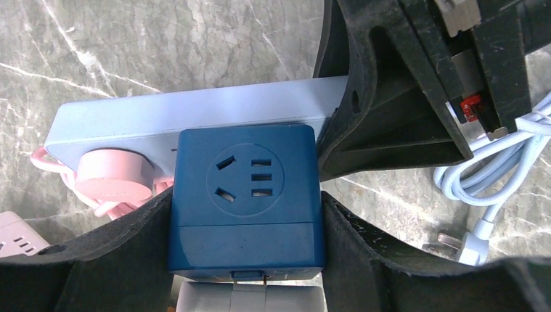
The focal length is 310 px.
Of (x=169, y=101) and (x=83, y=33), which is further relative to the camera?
(x=83, y=33)

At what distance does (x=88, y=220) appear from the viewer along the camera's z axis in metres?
0.290

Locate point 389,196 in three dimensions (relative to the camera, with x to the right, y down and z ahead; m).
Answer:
(0.099, 0.036, 0.276)

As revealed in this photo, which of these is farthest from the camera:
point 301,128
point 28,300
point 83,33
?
point 83,33

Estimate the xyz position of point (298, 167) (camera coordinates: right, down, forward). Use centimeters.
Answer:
(0.9, 0.4, 12.4)

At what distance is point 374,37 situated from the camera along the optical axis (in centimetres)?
8.3

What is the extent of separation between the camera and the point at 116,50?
11.26 inches

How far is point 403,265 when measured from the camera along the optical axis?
0.065 metres

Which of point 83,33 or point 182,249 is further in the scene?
point 83,33

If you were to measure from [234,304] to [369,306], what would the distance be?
0.239 feet

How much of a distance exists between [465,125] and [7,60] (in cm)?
42.6

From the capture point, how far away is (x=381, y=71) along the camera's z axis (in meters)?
0.096

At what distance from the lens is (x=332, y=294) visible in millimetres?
111

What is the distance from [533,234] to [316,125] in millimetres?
247

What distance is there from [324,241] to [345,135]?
0.148 feet

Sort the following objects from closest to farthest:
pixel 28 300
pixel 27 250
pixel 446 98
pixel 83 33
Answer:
pixel 28 300 → pixel 446 98 → pixel 27 250 → pixel 83 33

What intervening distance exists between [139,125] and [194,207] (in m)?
0.055

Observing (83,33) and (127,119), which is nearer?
(127,119)

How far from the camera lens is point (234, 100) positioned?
149 mm

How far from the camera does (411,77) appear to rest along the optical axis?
0.099 metres

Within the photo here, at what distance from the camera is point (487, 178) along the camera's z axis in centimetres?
25.9

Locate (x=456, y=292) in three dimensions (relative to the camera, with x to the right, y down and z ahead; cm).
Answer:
(2.6, 2.0, 4.6)
